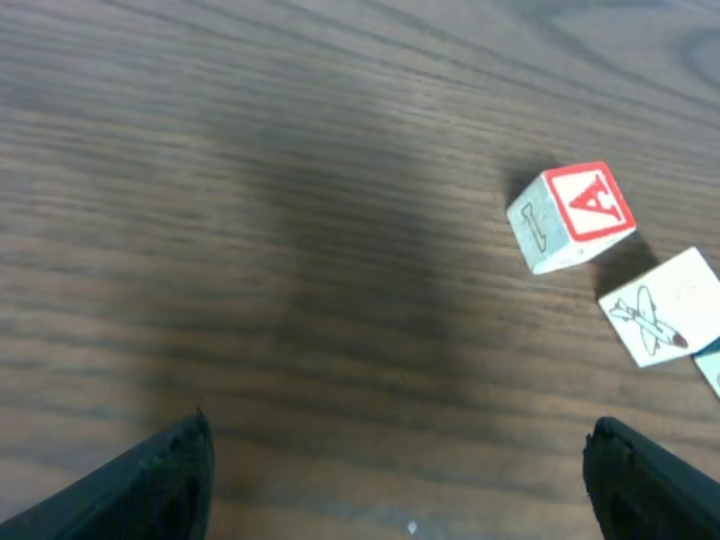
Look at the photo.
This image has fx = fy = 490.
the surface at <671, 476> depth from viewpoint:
7 cm
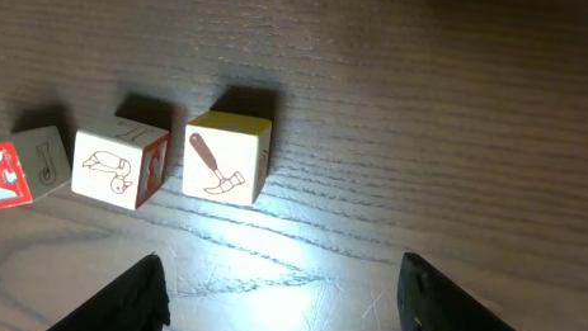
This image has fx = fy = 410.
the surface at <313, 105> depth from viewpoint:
18 cm
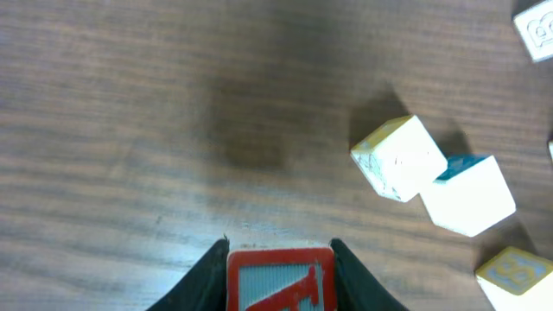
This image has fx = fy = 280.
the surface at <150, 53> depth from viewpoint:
15 cm
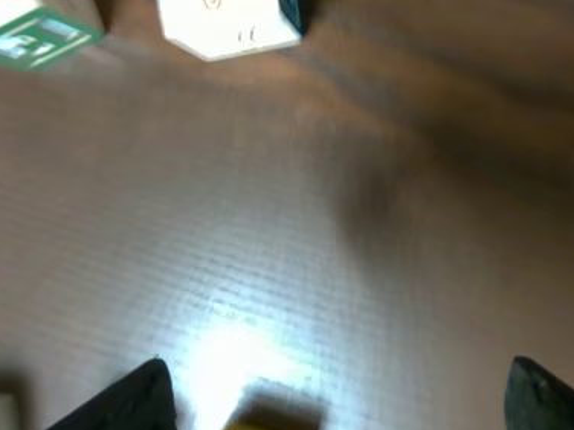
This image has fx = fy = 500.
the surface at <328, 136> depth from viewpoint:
15 cm
